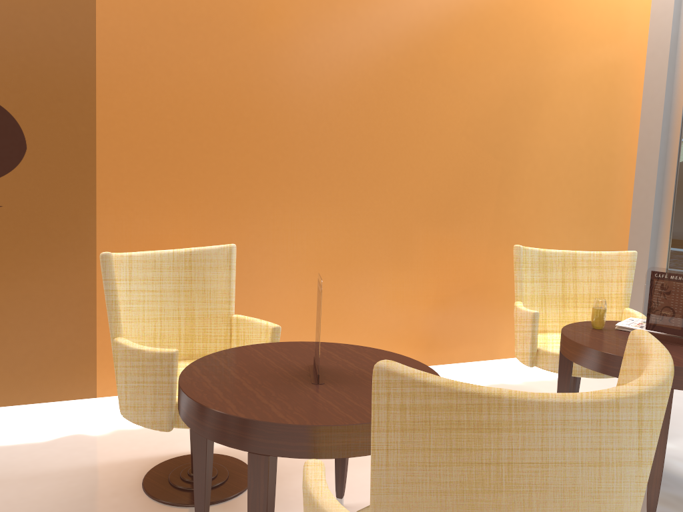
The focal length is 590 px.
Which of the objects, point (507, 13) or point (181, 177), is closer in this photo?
point (181, 177)

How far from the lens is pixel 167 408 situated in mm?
2245

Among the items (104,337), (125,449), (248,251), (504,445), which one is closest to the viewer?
(504,445)

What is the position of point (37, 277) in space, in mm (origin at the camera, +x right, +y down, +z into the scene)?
(-1588, 110, 3085)

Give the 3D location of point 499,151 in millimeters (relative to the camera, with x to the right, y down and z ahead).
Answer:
(1118, -745, 4192)

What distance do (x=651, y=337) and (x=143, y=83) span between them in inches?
110

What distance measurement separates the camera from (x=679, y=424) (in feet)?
11.6

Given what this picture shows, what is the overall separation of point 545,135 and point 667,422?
2.55m

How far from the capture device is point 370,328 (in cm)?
393

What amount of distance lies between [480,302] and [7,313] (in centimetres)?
300

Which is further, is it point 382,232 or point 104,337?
point 382,232

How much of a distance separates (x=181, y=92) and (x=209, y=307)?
1246 millimetres

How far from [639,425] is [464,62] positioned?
340cm

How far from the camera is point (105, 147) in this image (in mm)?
3145

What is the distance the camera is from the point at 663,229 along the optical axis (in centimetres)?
463

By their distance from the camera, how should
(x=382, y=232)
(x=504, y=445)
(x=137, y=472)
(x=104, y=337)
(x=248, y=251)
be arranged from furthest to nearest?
(x=382, y=232), (x=248, y=251), (x=104, y=337), (x=137, y=472), (x=504, y=445)

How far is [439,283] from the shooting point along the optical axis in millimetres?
4119

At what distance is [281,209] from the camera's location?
359 centimetres

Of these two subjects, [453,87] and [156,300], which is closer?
[156,300]

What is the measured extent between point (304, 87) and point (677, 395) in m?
3.25

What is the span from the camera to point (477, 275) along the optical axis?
13.9 feet

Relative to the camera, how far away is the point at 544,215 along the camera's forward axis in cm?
443

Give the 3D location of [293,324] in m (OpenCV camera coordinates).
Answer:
(-0.30, 0.43, 3.71)
